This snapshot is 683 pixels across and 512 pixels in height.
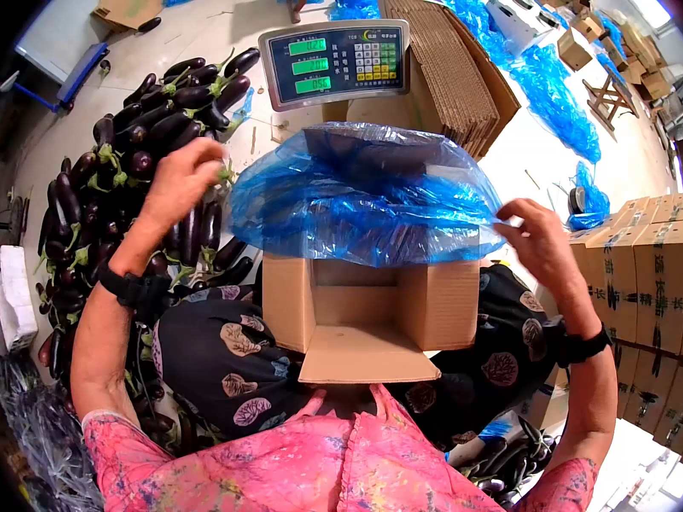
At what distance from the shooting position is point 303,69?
34.0 cm

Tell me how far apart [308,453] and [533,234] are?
0.334 metres

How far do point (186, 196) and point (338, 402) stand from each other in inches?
14.30

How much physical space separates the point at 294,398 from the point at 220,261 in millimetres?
404

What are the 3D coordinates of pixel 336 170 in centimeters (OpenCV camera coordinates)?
(-0.9, -12.7, 38.0)

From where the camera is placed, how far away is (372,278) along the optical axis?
1.910 feet

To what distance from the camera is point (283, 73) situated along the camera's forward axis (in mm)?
340

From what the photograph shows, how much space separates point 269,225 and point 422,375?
0.302m

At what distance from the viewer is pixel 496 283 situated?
1.329 feet

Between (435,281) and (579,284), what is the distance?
21.0cm

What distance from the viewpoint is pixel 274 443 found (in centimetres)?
22.4

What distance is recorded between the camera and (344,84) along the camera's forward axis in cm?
36.8

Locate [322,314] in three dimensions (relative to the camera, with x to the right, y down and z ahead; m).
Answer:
(-0.043, 0.128, 0.565)

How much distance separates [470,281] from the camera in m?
0.361

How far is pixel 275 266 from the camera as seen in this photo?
1.276 feet

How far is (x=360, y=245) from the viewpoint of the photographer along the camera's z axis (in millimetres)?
373

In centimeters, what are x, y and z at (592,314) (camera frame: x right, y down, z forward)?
(27.1, 6.2, 18.0)

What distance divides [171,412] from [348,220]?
0.886 m
